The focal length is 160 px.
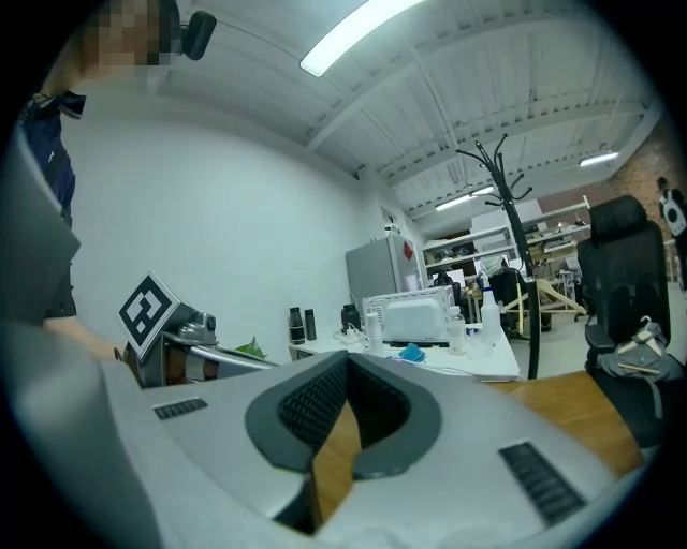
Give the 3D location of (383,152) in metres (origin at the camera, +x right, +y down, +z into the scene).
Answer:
(0.534, -1.621, 1.882)

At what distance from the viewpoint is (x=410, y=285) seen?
1340 millimetres

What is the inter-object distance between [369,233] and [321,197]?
0.754 metres

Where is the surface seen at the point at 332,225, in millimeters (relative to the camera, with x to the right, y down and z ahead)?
(-122, -464, 1588)

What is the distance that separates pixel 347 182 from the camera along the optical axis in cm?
195.3

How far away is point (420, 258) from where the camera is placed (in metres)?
3.155

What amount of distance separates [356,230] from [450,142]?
1822 mm

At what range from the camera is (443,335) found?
1.966ft

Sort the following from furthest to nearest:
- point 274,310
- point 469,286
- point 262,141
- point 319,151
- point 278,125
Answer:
point 469,286, point 319,151, point 278,125, point 262,141, point 274,310

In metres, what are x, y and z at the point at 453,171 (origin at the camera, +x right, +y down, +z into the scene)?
(1.842, -1.707, 2.172)

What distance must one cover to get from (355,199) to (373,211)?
27.3 cm

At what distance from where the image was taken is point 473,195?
2.124 metres

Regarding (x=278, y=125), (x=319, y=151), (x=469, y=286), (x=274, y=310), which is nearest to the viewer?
(x=274, y=310)

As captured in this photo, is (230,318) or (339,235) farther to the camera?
(339,235)

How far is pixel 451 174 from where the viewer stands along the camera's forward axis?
2254 millimetres

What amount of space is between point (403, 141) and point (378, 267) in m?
1.734

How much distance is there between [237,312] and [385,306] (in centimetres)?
85.4

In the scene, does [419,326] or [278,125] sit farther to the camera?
[278,125]

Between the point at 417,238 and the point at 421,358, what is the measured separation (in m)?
3.402

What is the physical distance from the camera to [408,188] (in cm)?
270.8

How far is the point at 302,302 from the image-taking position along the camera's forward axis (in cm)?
119.2

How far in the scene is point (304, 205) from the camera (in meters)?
1.383

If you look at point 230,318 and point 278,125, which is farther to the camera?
point 278,125
